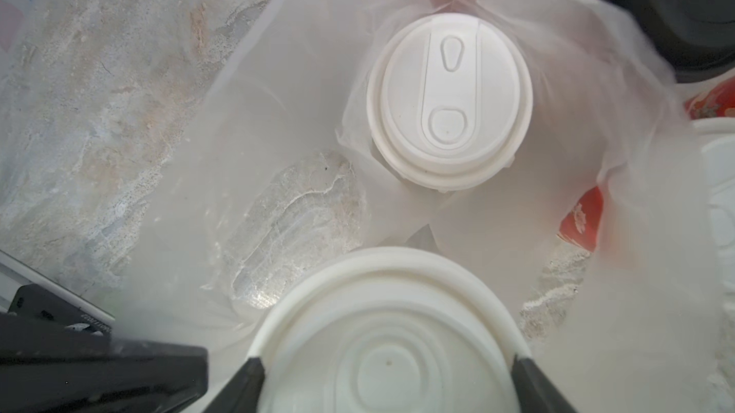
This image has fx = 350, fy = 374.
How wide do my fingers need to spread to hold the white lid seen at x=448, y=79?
About 8.9 centimeters.
